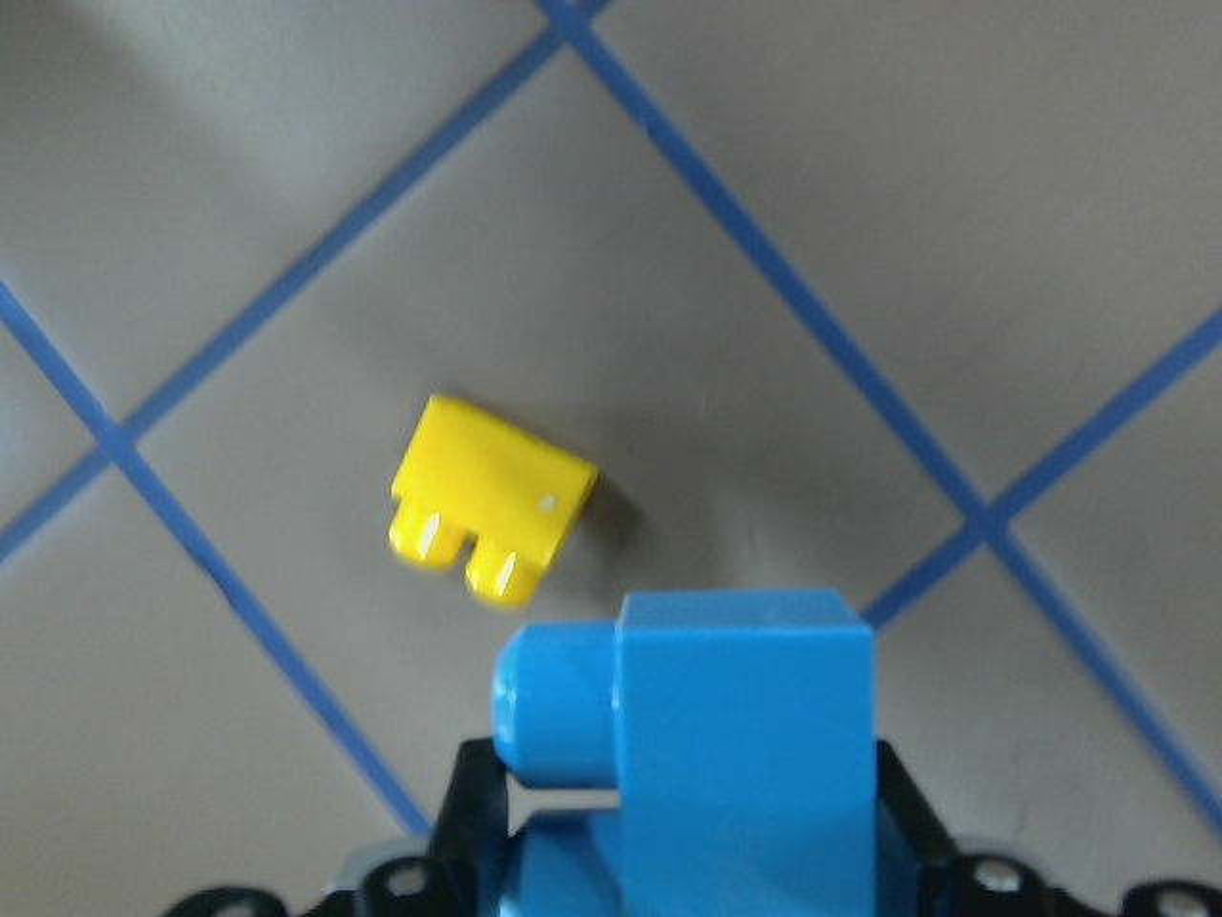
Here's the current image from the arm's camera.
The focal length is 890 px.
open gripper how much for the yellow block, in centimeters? 6.5
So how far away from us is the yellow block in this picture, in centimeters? 31.5
